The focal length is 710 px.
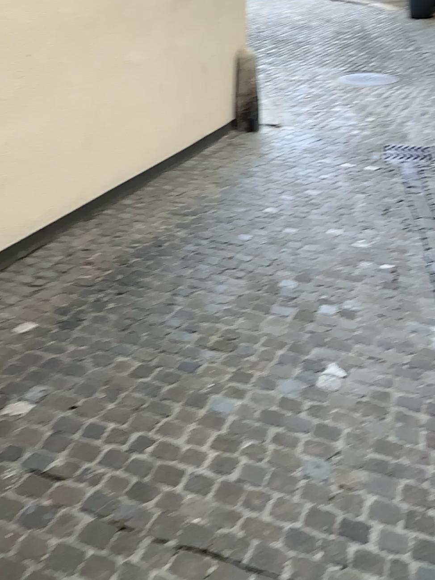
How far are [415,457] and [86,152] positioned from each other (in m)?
2.75

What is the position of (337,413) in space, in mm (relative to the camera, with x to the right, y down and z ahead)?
(435, 446, 2586)

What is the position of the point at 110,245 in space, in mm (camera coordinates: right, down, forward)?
(-592, -242, 3927)

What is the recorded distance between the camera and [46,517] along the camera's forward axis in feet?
6.76

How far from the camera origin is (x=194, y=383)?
273cm

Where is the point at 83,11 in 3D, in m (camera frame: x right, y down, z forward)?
(-0.75, -1.56, 3.96)

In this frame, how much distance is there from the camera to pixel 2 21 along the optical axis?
3332 millimetres

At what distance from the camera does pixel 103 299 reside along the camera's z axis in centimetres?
334

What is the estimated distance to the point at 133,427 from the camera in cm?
247

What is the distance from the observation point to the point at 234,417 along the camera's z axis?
254 cm

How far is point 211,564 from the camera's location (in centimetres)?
192

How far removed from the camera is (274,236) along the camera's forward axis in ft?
13.7

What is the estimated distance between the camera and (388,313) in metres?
3.34

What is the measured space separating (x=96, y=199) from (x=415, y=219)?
2040 millimetres

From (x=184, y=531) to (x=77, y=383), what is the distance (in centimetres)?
87

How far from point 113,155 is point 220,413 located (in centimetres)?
250

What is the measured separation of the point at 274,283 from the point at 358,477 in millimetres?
1466
